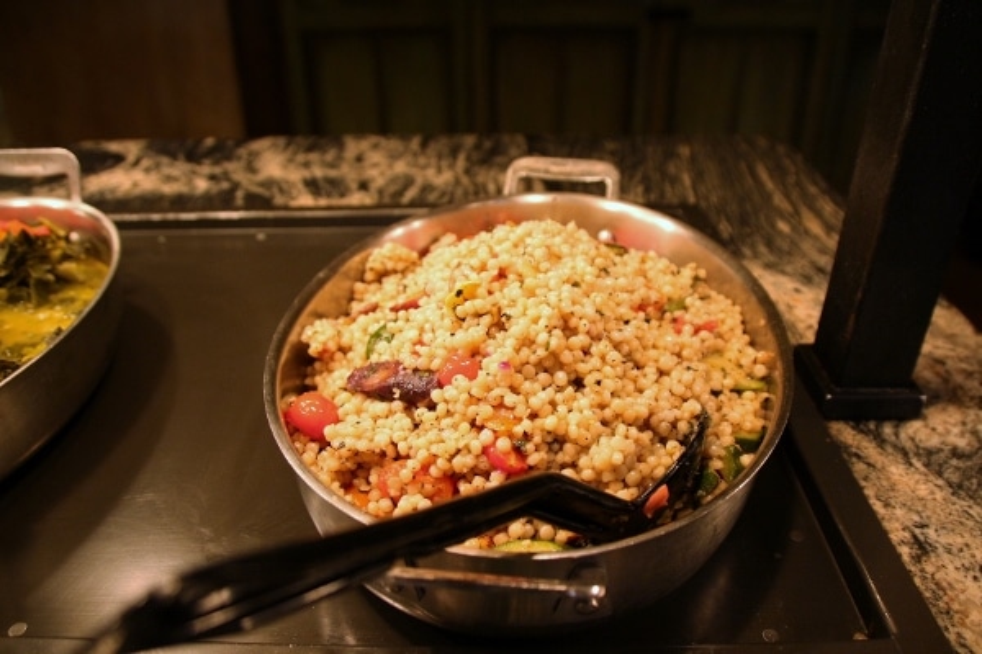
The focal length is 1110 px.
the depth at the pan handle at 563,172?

Along the camera's viewing axis, the pan handle at 563,172 is 82.9cm out.

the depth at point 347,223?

Along the camera's viewing axis, point 347,223 is 93.8cm out.

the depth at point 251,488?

Along the camera's viewing axis, point 251,488 is 68.2cm out.

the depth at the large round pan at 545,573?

Along the camera's viewing axis, the large round pan at 545,573 is 52.6cm out.

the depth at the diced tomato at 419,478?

Along the camera's viewing axis, the diced tomato at 419,478 is 59.8cm out.

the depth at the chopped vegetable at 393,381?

Along the camera's viewing axis, the chopped vegetable at 393,381 is 63.9cm out.

